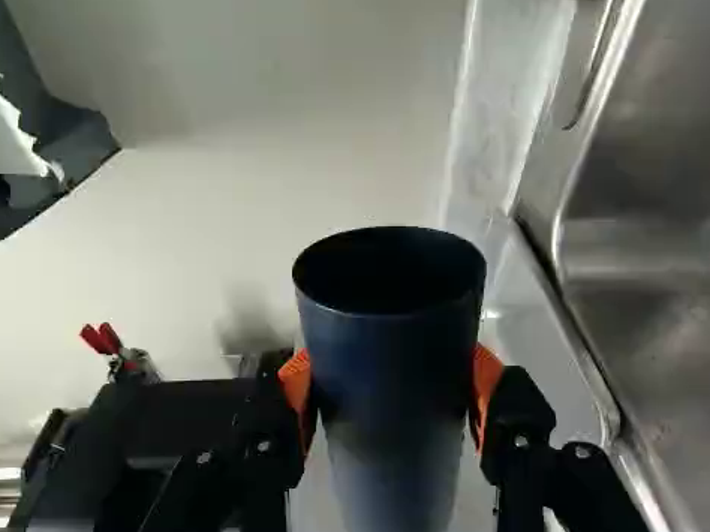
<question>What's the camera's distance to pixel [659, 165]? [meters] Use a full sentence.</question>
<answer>Pixel [659, 165] appears at a camera distance of 0.322 meters.</answer>
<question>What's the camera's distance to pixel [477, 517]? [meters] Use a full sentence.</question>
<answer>Pixel [477, 517] appears at a camera distance of 0.381 meters.</answer>
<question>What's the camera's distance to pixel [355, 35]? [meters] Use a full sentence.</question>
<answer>Pixel [355, 35] appears at a camera distance of 0.415 meters.</answer>
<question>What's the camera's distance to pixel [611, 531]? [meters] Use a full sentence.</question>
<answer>Pixel [611, 531] appears at a camera distance of 0.084 meters.</answer>
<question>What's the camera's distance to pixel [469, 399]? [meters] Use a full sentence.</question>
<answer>Pixel [469, 399] appears at a camera distance of 0.137 meters.</answer>
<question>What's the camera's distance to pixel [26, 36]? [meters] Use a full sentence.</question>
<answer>Pixel [26, 36] appears at a camera distance of 0.426 meters.</answer>
